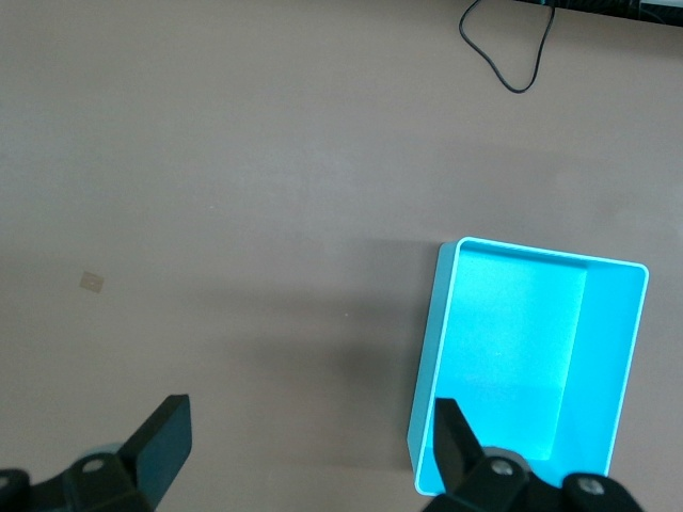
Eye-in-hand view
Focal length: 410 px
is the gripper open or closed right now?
it's open, with its two fingers spread well apart.

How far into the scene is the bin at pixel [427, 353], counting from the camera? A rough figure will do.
55 centimetres

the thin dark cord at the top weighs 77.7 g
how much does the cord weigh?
77.7 g

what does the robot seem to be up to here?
it looks like it's reaching to grab the side of a blue bin, since one finger is over the bin.

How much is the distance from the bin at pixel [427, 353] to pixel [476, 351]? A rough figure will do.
9 centimetres

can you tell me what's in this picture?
an empty bright blue rectangular bin sits on a plain grey-beige surface, with two black gripper fingers coming in from the bottom edge.

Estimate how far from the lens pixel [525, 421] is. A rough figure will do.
60 centimetres

